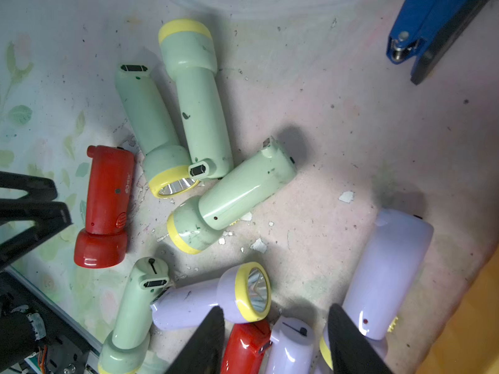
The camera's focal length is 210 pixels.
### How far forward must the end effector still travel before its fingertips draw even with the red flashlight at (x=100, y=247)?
Roughly 11.5 centimeters

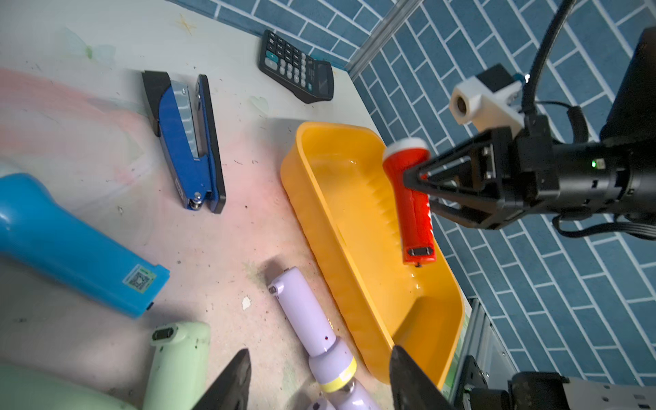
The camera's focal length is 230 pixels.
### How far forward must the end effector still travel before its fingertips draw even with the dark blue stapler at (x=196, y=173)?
Roughly 15.6 centimeters

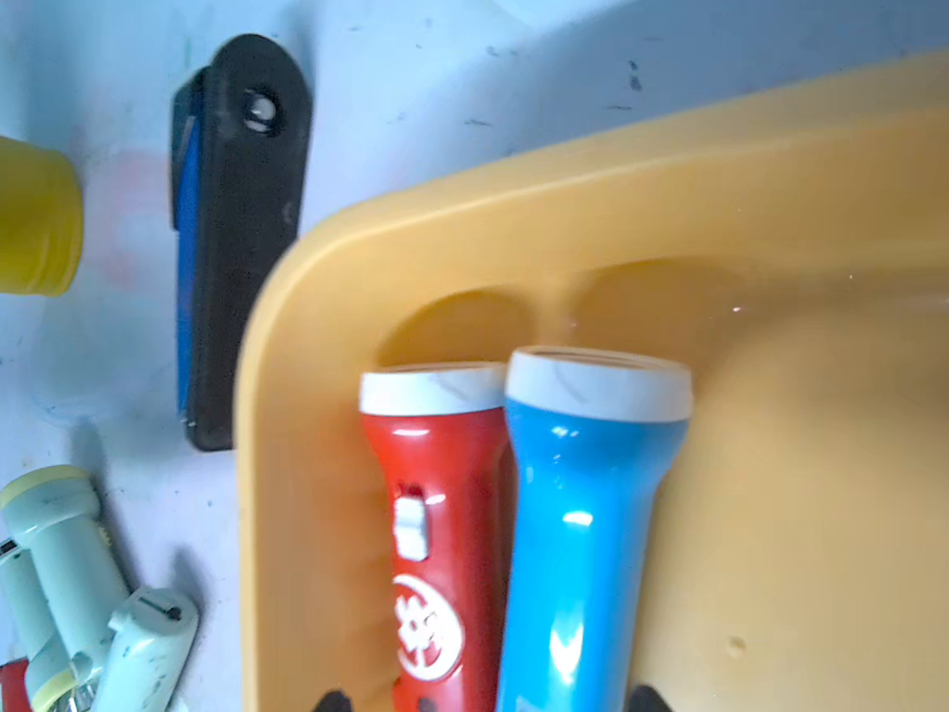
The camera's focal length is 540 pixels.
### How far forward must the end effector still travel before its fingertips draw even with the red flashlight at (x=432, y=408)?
Roughly 7.1 centimeters

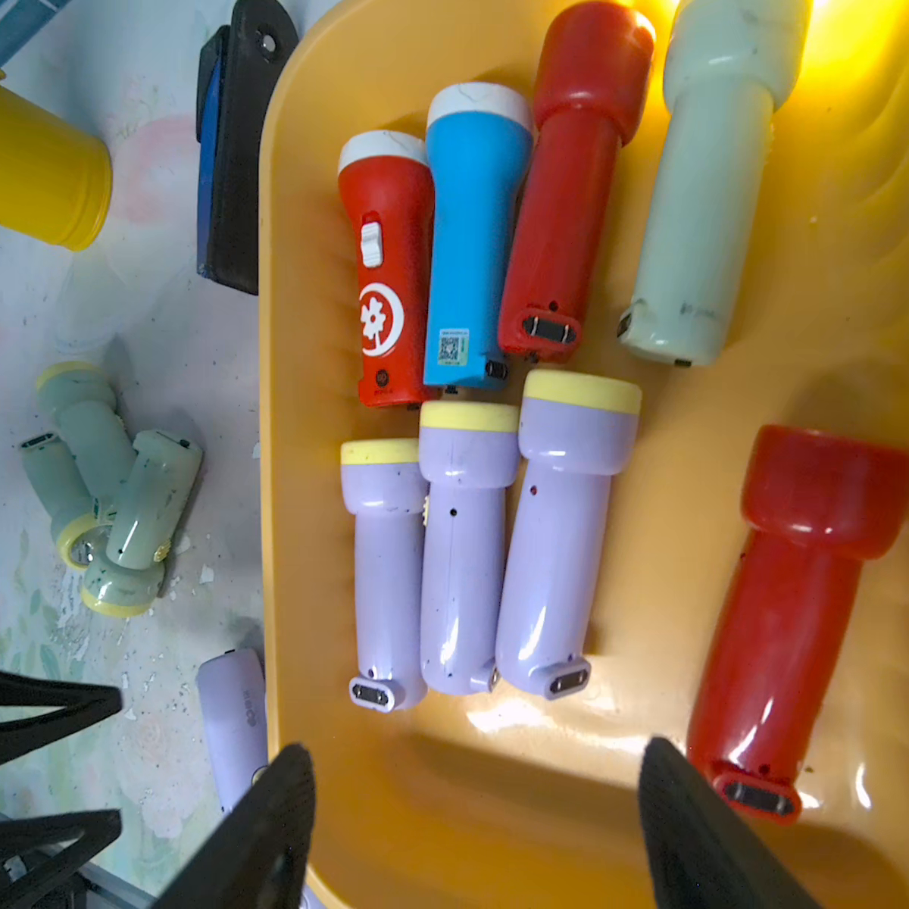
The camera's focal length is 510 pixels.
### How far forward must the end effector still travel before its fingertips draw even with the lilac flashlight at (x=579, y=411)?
Roughly 11.4 centimeters

